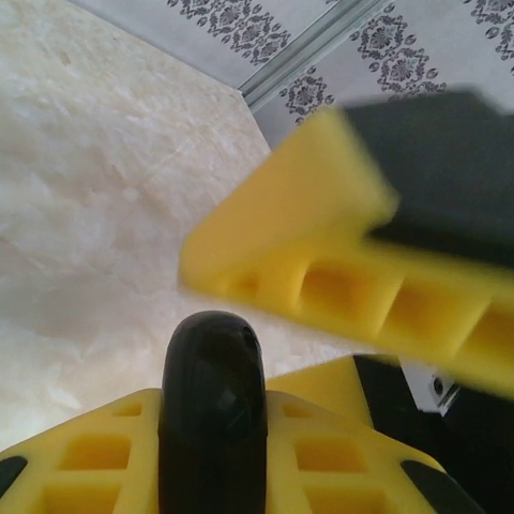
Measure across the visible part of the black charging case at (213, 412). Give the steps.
True span ≈ 1.8 cm
Opposite edges: (160, 412), (266, 412)
Span in the image = 266 - 160 = 106 px
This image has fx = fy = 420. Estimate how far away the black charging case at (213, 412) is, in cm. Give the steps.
Distance = focal length · true span / span in the image = 420 · 1.8 / 106 = 7.1 cm
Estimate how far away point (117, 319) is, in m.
0.256
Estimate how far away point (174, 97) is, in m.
0.468
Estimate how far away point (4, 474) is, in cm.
6.0
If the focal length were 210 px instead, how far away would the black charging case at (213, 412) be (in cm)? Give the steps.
Distance = focal length · true span / span in the image = 210 · 1.8 / 106 = 3.6 cm
